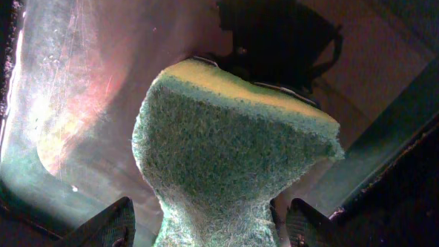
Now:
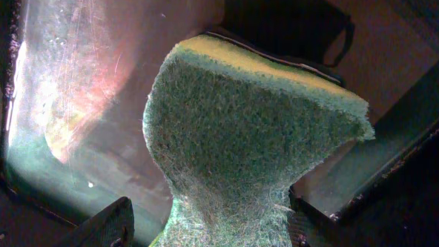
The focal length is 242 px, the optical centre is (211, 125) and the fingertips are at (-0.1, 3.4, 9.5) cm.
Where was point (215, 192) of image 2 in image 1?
[199, 209]
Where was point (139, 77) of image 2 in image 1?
[129, 96]
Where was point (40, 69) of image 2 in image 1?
[33, 88]
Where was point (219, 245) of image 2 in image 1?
out of view
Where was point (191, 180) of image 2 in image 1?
[179, 197]
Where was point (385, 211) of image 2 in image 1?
[364, 224]
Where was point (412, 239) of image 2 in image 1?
out of view
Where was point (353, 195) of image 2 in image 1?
[336, 208]
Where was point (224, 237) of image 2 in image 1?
out of view
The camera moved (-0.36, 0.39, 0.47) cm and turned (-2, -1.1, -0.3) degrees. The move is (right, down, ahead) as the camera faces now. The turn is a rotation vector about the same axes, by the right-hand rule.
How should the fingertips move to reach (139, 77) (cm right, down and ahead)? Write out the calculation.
Match in image 1: (129, 96)
Lens distortion: small
Without the rotation = (129, 96) rotated by (2, 1.1, 0.3) degrees = (134, 87)
Shift in y = 87 − 77 = 10 px
Pixels from centre = 87 − 125 = -38 px
Depth = (focal length × move down − pixels from centre × move ahead) ÷ shift = (242 × 0.39 − (-38) × 0.47) ÷ 10 = (94.38 − (-17.86)) ÷ 10 = 112.24 ÷ 10 = 11.2 cm
Right of the camera = (x − centre x) × depth ÷ focal length = (139 − 211) × 11.2 ÷ 242 = -3.3 cm
Down from the camera = (y − centre y) × depth ÷ focal length = (77 − 125) × 11.2 ÷ 242 = -2.2 cm
Offset = (right, down, depth) − fingertips = (-3.3, -2.2, 11.2) − (-0.1, 3.4, 9.5) = (-3.2, -5.6, 1.7) cm
Is that point where the fingertips would close? no
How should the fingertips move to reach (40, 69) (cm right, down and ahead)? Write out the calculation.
Match in image 1: (33, 88)
Lens distortion: small
Without the rotation = (33, 88) rotated by (2, 1.1, 0.3) degrees = (39, 79)
Shift in y = 79 − 69 = 10 px
Pixels from centre = 79 − 125 = -46 px
Depth = (focal length × move down − pixels from centre × move ahead) ÷ shift = (242 × 0.39 − (-46) × 0.47) ÷ 10 = (94.38 − (-21.62)) ÷ 10 = 116 ÷ 10 = 11.6 cm
Right of the camera = (x − centre x) × depth ÷ focal length = (40 − 211) × 11.6 ÷ 242 = -8.2 cm
Down from the camera = (y − centre y) × depth ÷ focal length = (69 − 125) × 11.6 ÷ 242 = -2.7 cm
Offset = (right, down, depth) − fingertips = (-8.2, -2.7, 11.6) − (-0.1, 3.4, 9.5) = (-8.1, -6.1, 2.1) cm
Is that point where the fingertips would close? no
